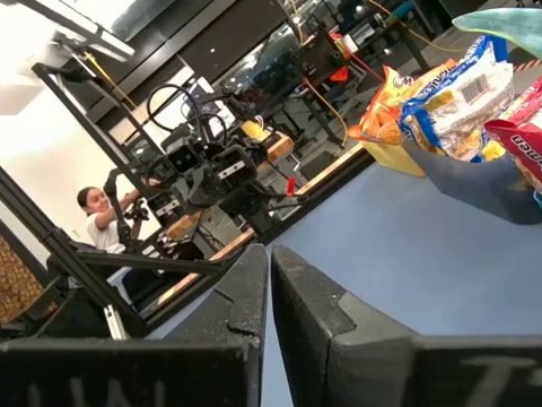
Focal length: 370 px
What is the depth value of the point at (53, 237), in millimeters?
Answer: 699 millimeters
What is the depth value of the point at (508, 183), in millimeters?
Answer: 341 millimeters
Find the distance between the point at (300, 183) and the camera. I need it in millimeters.
Answer: 836 millimeters
Between the point at (501, 277) and the point at (370, 169), which is at greater depth?
Answer: the point at (370, 169)
For the log: distance between the point at (501, 277) and the point at (300, 183), in millimeters?
Answer: 540 millimeters
What's the depth to the point at (490, 282), in millimeters?
Answer: 325 millimeters
